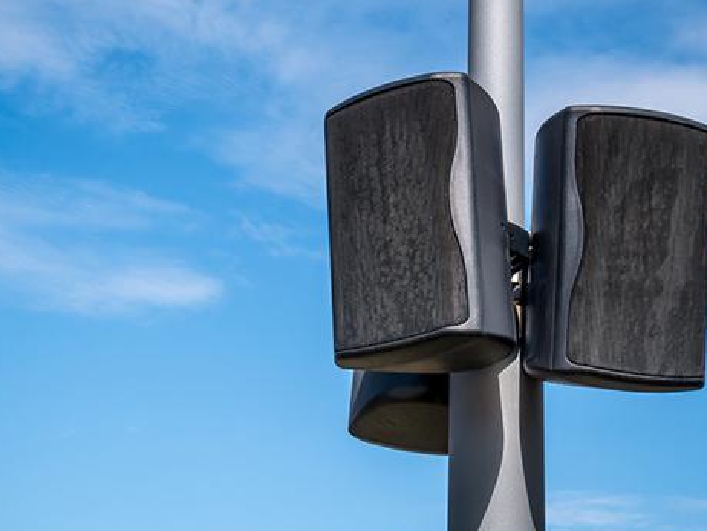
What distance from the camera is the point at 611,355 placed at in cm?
402

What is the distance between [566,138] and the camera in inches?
162

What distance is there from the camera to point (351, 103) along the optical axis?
4154 millimetres

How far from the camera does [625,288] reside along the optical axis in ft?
13.3

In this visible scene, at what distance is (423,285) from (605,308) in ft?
1.94

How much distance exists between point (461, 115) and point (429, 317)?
0.62 metres

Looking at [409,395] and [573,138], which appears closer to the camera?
[573,138]

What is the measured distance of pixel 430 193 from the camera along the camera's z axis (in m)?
3.93

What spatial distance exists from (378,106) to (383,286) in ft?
1.87

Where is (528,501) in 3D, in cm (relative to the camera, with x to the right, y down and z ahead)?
(59, 79, 441)

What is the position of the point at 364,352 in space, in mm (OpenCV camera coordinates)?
(35, 267, 4015)

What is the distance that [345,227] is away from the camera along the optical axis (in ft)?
13.5

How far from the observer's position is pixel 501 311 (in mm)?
3905

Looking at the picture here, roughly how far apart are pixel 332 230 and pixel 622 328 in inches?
37.5

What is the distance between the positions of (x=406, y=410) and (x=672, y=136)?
173cm

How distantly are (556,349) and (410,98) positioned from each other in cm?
89

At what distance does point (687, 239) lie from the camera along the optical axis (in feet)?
13.7

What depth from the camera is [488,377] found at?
455cm

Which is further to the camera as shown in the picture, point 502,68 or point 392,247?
point 502,68

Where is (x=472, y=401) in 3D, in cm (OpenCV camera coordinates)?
(41, 48, 459)

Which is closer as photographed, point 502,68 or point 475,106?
point 475,106
